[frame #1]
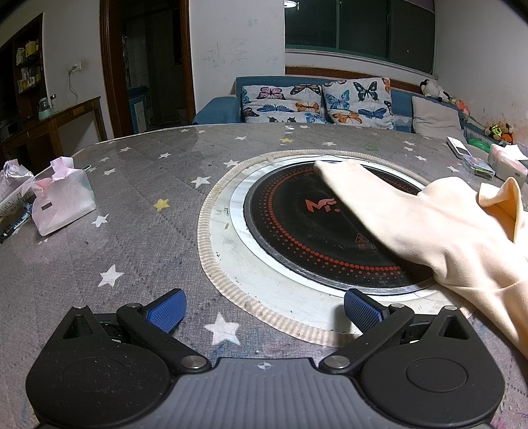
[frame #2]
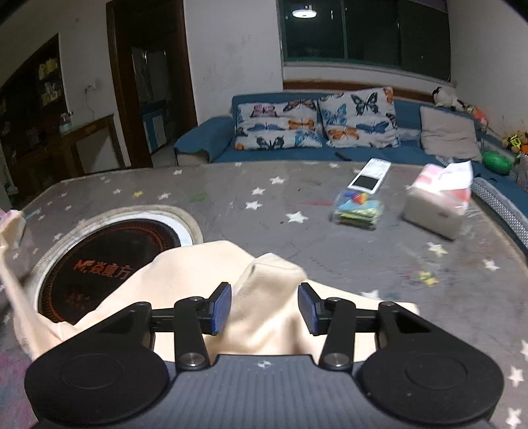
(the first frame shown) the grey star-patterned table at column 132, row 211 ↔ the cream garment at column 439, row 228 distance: 31.8 cm
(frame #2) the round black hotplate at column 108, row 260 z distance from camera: 28.9 cm
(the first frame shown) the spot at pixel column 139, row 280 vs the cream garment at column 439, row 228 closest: the spot at pixel column 139, row 280
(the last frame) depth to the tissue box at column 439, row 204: 25.6 cm
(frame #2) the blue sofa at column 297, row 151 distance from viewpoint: 151.9 cm
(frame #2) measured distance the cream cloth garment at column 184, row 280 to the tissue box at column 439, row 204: 31.5 cm
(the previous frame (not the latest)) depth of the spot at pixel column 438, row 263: 15.2 cm
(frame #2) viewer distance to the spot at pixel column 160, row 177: 50.0 cm
